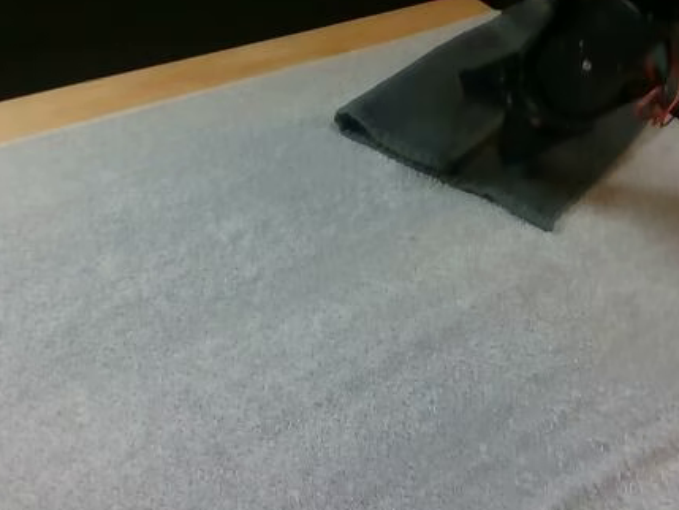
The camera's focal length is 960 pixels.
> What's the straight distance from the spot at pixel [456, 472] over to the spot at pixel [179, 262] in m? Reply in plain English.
Around 0.20 meters.
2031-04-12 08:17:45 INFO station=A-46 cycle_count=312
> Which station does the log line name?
A-46
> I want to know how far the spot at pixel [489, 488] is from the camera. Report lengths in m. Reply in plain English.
The camera is 0.46 meters from the spot at pixel [489, 488].
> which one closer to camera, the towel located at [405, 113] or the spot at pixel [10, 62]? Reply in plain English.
The towel located at [405, 113], I think.
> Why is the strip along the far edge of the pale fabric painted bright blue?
The strip along the far edge isn't blue; it is a light tan, wood-like colour.
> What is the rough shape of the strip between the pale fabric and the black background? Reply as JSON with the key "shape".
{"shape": "long, narrow and straight"}
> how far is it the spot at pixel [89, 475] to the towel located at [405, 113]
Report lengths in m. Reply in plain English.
~0.33 meters
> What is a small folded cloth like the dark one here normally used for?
Wiping or drying things
